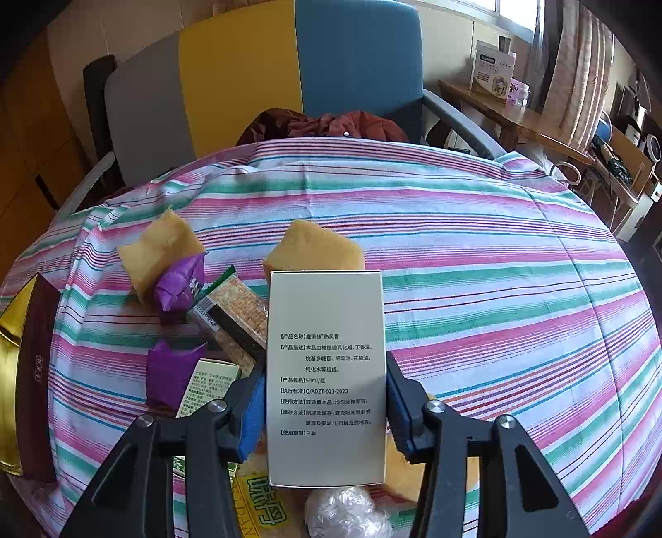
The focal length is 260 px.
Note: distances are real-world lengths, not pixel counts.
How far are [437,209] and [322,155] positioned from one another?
0.154m

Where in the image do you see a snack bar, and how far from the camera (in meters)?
(232, 311), 0.173 meters

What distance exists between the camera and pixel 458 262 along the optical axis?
213 millimetres

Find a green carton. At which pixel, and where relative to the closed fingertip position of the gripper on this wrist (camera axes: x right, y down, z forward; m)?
[208,389], offset (-0.064, 0.018, -0.009)

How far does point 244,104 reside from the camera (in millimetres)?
588

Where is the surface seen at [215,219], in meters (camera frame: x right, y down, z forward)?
(-0.121, -0.077, 0.254)

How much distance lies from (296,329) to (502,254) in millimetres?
233

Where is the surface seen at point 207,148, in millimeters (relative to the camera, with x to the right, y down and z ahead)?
(-389, -465, 683)

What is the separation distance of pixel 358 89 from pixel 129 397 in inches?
32.86

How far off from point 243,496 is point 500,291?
0.254 m

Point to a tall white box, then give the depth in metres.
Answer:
(326, 377), 0.096 metres

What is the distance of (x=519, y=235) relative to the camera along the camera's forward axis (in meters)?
0.232

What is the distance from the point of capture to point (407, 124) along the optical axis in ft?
2.130

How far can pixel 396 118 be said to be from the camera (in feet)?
2.088

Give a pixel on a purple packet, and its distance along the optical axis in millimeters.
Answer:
[179, 285], 161 millimeters

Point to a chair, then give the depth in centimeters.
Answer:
[289,74], 53.0 centimeters

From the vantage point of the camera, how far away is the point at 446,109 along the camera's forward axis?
50.2cm

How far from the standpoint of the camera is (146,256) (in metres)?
0.175

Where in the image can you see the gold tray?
[10, 352]

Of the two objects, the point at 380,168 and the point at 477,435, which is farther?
the point at 380,168

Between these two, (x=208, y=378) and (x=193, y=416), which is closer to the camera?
(x=193, y=416)

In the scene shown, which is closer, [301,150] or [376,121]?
[301,150]

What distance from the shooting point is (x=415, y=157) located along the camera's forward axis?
0.306 meters
